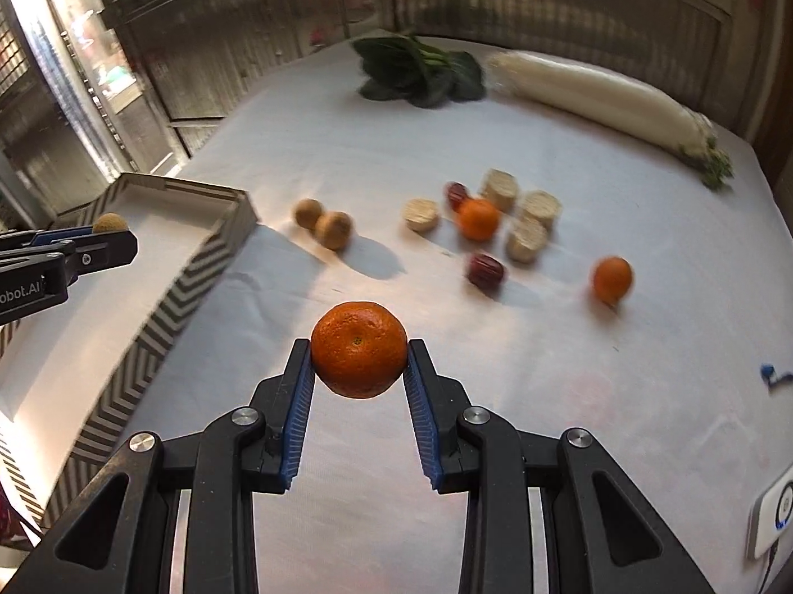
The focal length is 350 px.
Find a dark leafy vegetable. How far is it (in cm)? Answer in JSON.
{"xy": [407, 68], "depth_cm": 38.8}
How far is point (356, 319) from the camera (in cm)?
10.9
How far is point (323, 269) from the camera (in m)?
0.26
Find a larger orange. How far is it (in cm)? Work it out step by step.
Pixel: (357, 339)
Endpoints: (358, 301), (358, 398)
Span in pixels = 398 − 301 = 97 px
Physical span ≈ 3.2 cm
Distance = focal length × physical span ÷ span in pixels = 350 × 3.2 ÷ 97 = 11.5 cm
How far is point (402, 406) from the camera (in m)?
0.19
